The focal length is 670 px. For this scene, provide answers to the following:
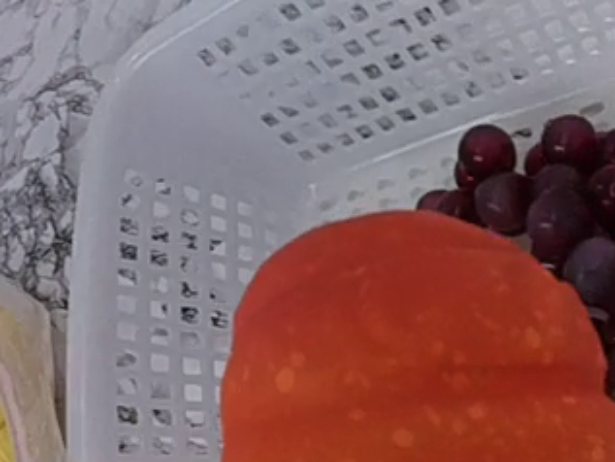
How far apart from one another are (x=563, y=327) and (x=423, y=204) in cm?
18.1

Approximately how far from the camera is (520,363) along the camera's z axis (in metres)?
0.07

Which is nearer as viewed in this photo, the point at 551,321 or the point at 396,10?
the point at 551,321

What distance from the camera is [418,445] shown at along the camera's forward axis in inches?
2.53

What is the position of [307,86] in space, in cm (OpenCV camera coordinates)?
(0.0, -5.9, 26.9)

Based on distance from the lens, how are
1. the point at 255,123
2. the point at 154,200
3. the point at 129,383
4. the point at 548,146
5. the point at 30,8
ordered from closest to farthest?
the point at 548,146
the point at 129,383
the point at 154,200
the point at 255,123
the point at 30,8

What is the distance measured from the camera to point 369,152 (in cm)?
30.3

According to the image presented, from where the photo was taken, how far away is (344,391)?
0.07 meters

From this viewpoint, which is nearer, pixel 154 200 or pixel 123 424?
pixel 123 424

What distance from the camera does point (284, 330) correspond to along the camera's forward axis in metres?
0.08

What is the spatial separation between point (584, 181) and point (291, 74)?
4.91 inches

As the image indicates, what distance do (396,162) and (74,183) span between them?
0.863ft

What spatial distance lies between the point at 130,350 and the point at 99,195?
0.06 metres

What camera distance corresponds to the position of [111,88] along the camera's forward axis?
269mm

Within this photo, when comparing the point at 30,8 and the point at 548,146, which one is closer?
the point at 548,146

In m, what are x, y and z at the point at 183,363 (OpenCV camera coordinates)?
(-0.049, 0.052, 0.257)

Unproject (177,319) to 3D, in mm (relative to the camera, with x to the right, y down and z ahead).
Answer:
(-51, 35, 260)

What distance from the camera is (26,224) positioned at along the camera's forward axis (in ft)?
1.61

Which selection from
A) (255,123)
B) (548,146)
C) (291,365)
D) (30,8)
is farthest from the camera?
(30,8)

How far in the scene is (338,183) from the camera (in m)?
0.32

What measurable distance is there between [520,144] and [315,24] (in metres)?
0.10

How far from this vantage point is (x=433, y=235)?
81 millimetres

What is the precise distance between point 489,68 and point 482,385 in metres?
0.21
